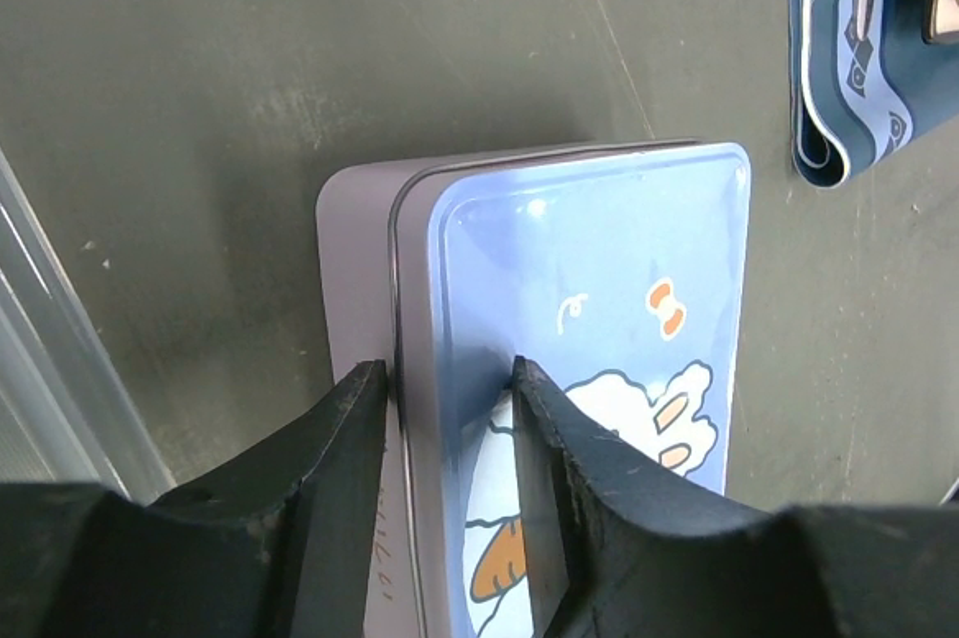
Input: Tell me which way, left or right, the TCP should go for the box seen at (585,259).
Output: Right.
Input: Would the gripper still be short of the box seen at (585,259) after advancing 5.8 cm in the direction it points? Reply YES or NO.
Output: NO.
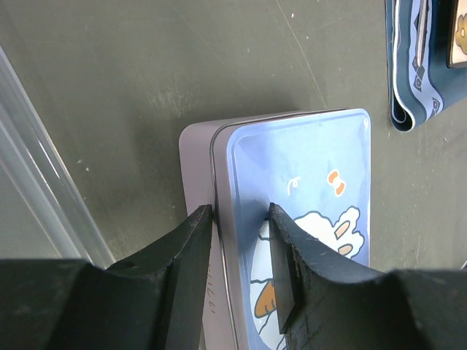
Input: Tell me which way, left or right, the TCP should go for the lid seen at (305,164).
Output: Right.
Input: Would the gripper still be short of the lid seen at (305,164) after advancing 1 cm in the direction it points? Reply YES or NO.
Output: YES.
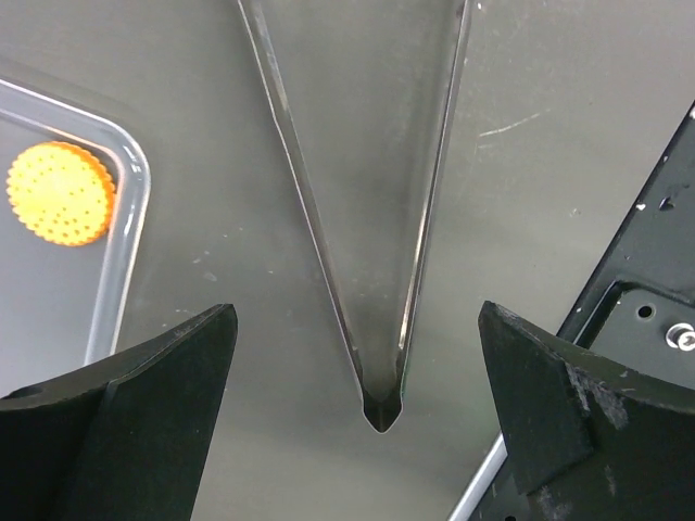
Input: Tell me which way, left or right, the TCP should go for the tray seen at (57,287).
Output: Left.
Input: Would the gripper still be short of the tray seen at (57,287) after advancing 2 cm in the direction it points? Reply YES or NO.
Output: YES.
